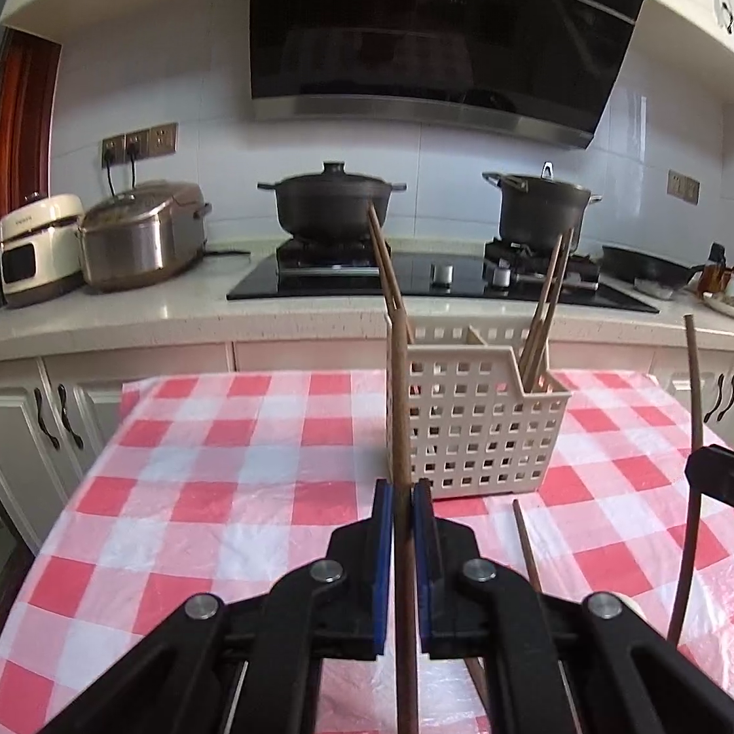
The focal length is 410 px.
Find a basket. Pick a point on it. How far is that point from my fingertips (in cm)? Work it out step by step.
Where the fingertips would meet: at (402, 499), depth ≈ 13.1 cm
Basket: at (482, 437), depth ≈ 31.9 cm
Forward = object depth − fingertip depth = 31.9 − 13.1 = 18.8 cm
Right of the fingertips ≈ 6.4 cm
Down from the fingertips ≈ 0.0 cm
Total distance = √(forward² + right² + down²) = √(18.8² + 6.4² + 0.0²) = 19.9 cm
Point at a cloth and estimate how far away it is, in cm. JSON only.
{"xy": [224, 481], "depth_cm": 35.4}
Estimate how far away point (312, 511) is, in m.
0.330
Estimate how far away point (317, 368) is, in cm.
57.5
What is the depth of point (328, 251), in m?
0.712
